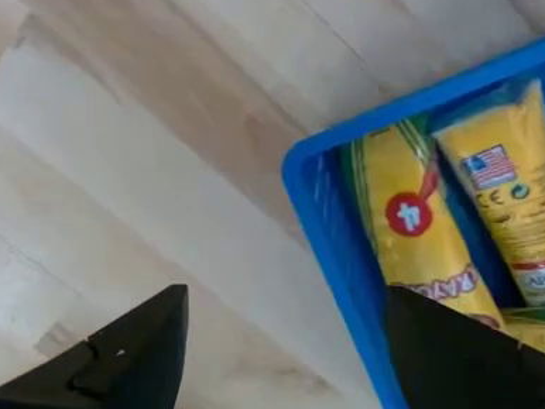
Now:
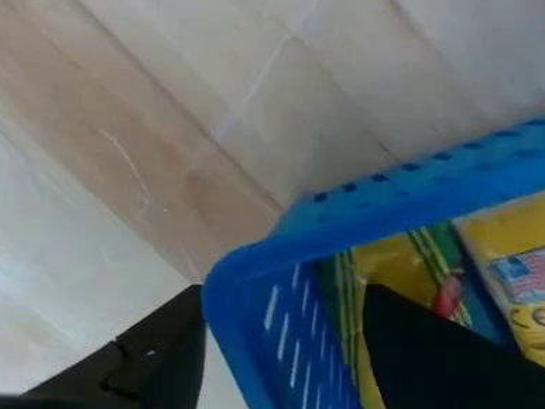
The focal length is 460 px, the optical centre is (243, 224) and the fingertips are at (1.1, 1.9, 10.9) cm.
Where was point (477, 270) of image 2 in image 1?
[452, 169]
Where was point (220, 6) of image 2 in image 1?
out of view
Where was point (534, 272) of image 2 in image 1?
[489, 165]
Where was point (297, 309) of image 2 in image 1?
[332, 194]
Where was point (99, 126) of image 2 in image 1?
[185, 88]
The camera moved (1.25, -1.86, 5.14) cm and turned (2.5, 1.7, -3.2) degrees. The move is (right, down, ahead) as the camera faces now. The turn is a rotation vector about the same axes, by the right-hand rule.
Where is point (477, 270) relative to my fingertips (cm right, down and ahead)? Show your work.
In image 1: (452, 169)
Lens distortion: small
Without the rotation = (452, 169) rotated by (-2.5, -1.7, 3.2) degrees = (437, 201)
Shift in y = 201 - 270 = -69 px
Pixels from centre = 201 - 224 = -23 px
Depth = (focal length * move down - pixels from centre * move ahead) / shift = (460 * (-1.86) - (-23) * 5.14) / (-69) = (-855.6 - (-118.22)) / (-69) = -737.38 / (-69) = 10.7 cm
Right of the camera = (x - centre x) * depth / focal length = (477 - 243) * 10.7 / 460 = 5.4 cm
Down from the camera = (y - centre y) * depth / focal length = (270 - 224) * 10.7 / 460 = 1.1 cm
From the fingertips = (right, down, depth) - fingertips = (5.4, 1.1, 10.7) - (1.1, 1.9, 10.9) = (4.3, -0.8, -0.2) cm
Is that point where the fingertips would close? maybe
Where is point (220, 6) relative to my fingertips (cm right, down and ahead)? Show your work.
In image 1: out of view, so can't triangulate
Depth ≈ 10.4 cm
Right of the camera = (x - centre x) * depth / focal length = (220 - 243) * 10.4 / 460 = -0.5 cm
Down from the camera = (y - centre y) * depth / focal length = (6 - 224) * 10.4 / 460 = -4.9 cm
From the fingertips = (right, down, depth) - fingertips = (-0.5, -4.9, 10.4) - (1.1, 1.9, 10.9) = (-1.6, -6.8, -0.5) cm
Is that point where the fingertips would close? no
